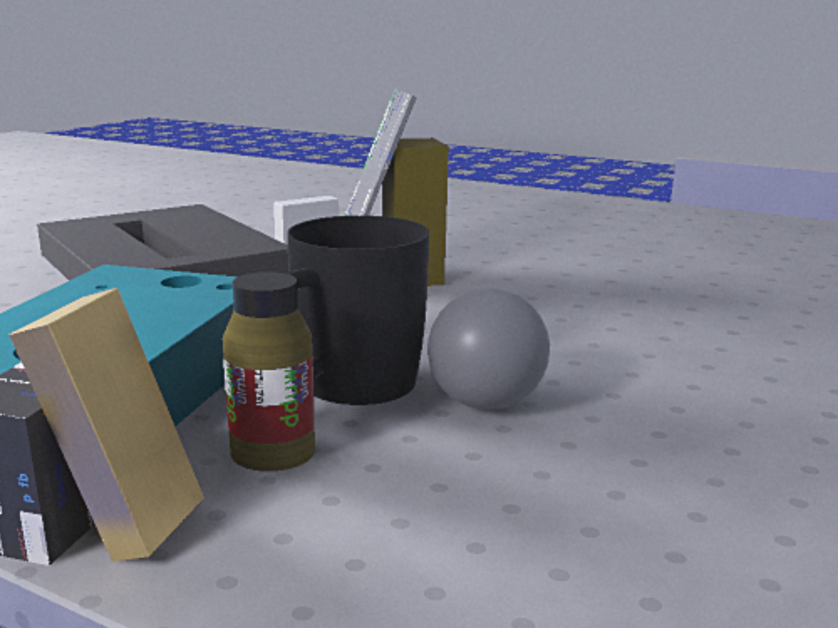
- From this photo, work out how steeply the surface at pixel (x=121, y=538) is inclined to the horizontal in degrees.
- About 90°.
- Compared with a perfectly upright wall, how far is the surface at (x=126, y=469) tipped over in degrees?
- About 19°.
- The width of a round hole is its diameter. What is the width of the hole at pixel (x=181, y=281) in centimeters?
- About 3 centimetres.
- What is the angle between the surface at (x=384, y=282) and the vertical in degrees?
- About 1°.
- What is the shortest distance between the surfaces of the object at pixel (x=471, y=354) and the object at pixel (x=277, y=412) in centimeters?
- About 7 centimetres.
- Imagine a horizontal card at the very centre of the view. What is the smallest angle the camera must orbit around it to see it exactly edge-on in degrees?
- About 19°.
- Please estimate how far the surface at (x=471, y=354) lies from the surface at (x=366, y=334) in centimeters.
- About 6 centimetres.
